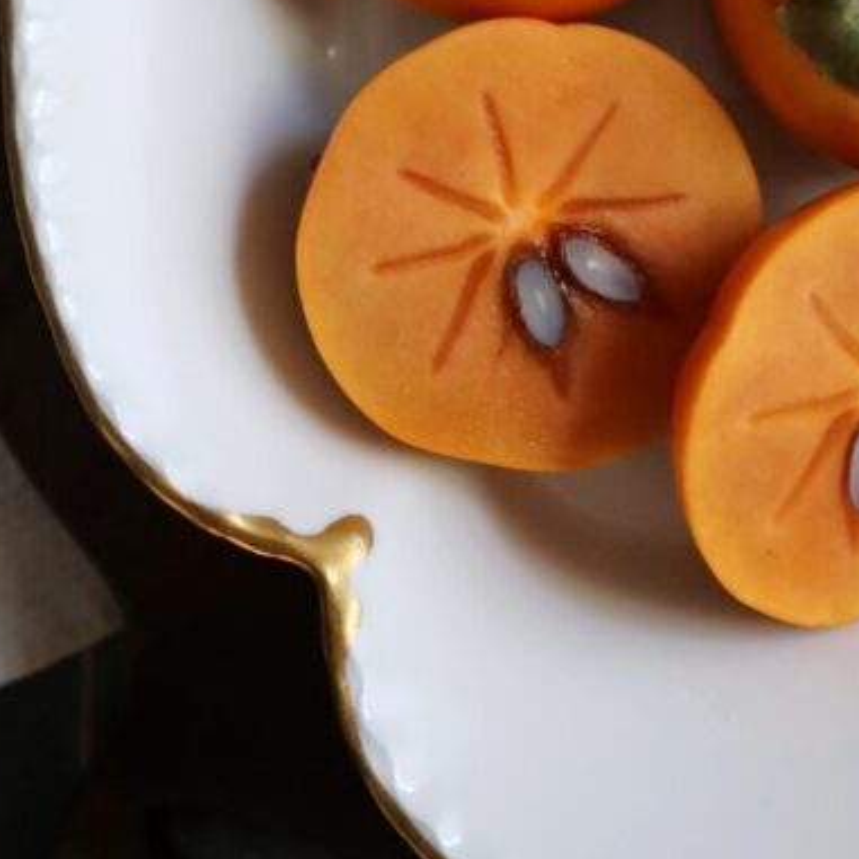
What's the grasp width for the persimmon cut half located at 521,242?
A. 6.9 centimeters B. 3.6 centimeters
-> A
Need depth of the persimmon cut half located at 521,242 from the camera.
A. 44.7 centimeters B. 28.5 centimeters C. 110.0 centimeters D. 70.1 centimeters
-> A
